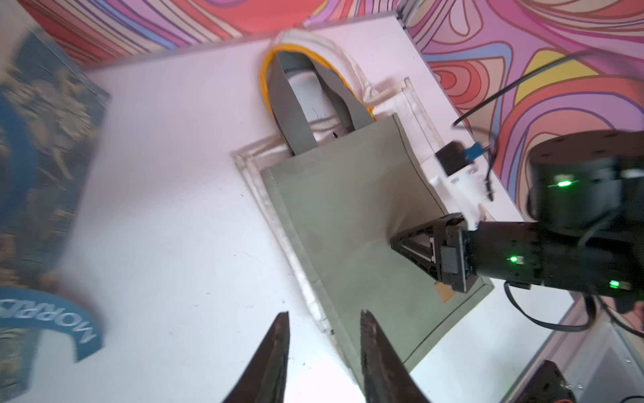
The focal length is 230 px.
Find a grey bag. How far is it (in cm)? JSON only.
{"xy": [350, 193], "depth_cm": 33.5}
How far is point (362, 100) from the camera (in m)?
0.440
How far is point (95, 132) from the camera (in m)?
0.310
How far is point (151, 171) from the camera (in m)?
0.318
